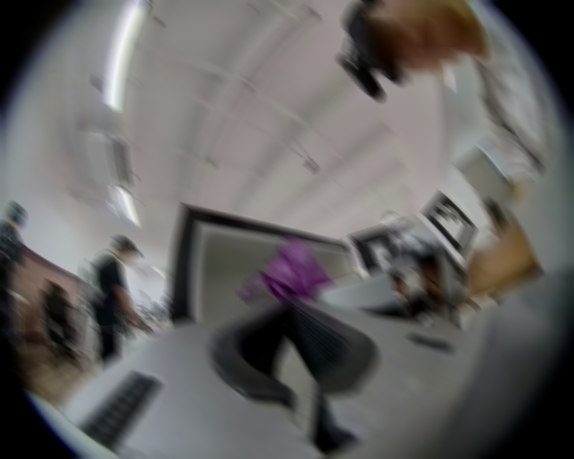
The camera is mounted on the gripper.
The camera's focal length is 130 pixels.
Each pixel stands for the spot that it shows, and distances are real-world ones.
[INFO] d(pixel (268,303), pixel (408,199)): 19.2 ft
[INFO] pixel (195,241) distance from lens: 0.5 ft
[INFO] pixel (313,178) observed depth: 10.9 ft
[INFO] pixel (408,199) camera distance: 12.7 ft
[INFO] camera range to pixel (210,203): 11.6 ft
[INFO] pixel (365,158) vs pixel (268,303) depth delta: 9.1 ft
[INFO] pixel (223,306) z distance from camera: 1.0 ft
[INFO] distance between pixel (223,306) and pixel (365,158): 12.7 ft
